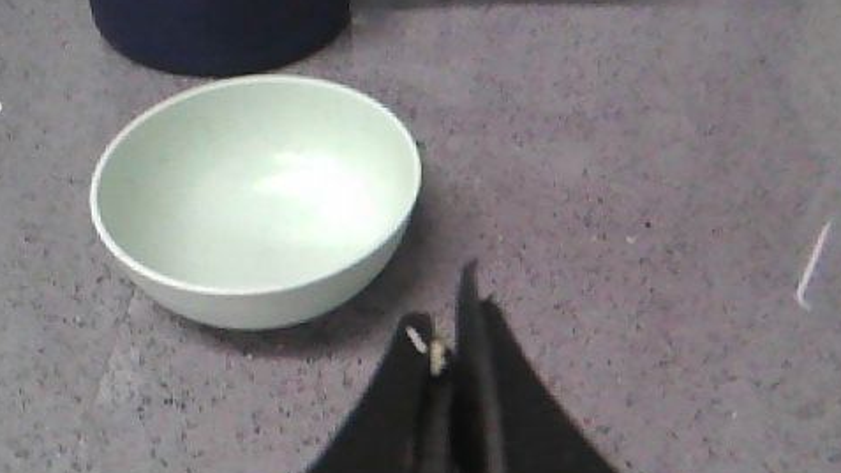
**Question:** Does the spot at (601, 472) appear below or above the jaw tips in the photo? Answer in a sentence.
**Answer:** In the photo, the spot at (601, 472) is below the jaw tips.

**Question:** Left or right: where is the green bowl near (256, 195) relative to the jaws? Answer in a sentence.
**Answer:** To center on the green bowl, the arm must translate left.

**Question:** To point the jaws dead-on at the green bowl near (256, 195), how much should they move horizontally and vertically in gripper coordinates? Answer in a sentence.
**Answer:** The alignment correction needed for the green bowl near (256, 195) in the gripper's frame is 9.2 cm left and 10.3 cm down.

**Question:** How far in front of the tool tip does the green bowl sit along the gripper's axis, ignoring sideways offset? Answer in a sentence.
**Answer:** Only counting the approach direction, the green bowl is forward of the fingertip plane by 28.8 cm.

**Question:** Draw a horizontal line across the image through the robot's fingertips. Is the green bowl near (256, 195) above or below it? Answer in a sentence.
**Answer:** In the image, the green bowl near (256, 195) is above the robot's fingertips.

